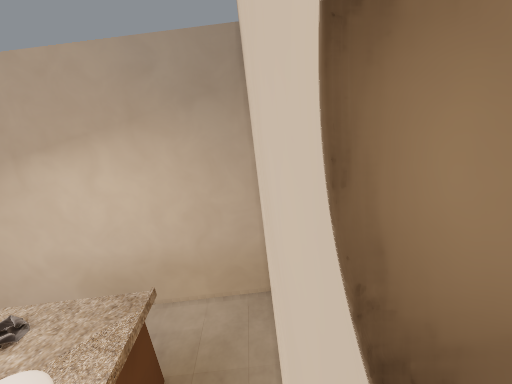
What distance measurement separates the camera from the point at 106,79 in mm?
2113

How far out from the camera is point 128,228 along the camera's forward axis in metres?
2.558

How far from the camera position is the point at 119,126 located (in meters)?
2.237

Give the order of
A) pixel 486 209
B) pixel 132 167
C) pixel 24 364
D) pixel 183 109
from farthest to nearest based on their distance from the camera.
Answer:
pixel 132 167
pixel 183 109
pixel 24 364
pixel 486 209

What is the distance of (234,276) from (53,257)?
187.2 cm

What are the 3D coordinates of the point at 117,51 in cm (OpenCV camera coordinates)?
(-110.7, -112.3, 205.0)

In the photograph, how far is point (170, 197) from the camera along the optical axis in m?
2.464

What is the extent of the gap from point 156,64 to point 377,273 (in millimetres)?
2400

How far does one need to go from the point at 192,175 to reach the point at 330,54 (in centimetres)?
233.0

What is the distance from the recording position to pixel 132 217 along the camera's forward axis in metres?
2.520

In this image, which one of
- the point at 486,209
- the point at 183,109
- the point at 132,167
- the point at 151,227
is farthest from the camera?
the point at 151,227

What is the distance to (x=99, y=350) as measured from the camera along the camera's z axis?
1362mm

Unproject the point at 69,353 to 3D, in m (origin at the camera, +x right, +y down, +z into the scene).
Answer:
(-0.993, 0.860, 1.366)

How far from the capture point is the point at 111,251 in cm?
263.6

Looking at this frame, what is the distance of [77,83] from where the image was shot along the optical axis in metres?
2.117

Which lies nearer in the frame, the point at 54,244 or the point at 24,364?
the point at 24,364

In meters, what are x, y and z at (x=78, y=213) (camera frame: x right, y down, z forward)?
(-1.723, 0.209, 2.490)

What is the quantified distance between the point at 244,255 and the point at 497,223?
8.941 ft

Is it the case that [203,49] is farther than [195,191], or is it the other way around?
[195,191]

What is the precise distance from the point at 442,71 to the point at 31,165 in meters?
3.079

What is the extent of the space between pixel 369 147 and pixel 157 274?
2.985m

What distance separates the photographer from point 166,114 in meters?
2.217

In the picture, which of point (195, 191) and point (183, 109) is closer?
point (183, 109)
